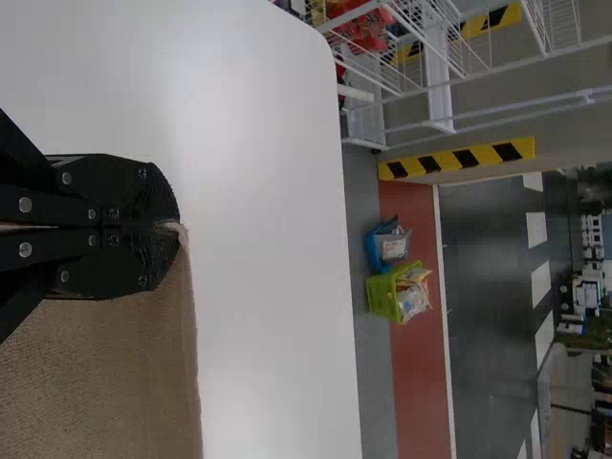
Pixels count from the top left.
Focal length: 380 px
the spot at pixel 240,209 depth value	340 millimeters
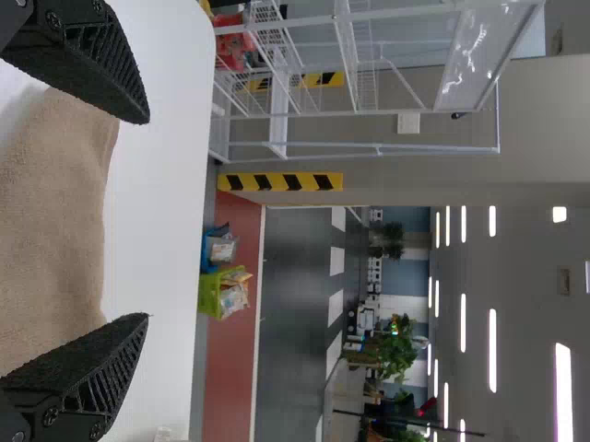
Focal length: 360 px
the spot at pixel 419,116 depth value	2023 millimeters
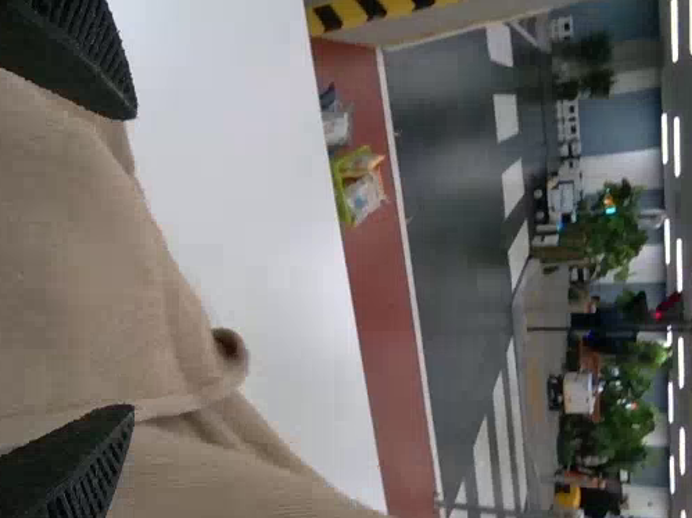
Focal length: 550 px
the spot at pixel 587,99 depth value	12377 millimeters
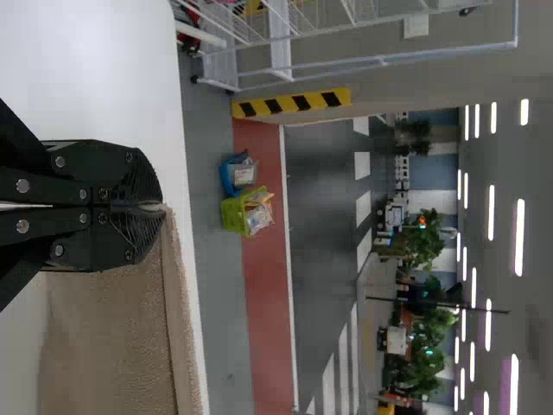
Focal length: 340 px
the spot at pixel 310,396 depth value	3917 millimeters
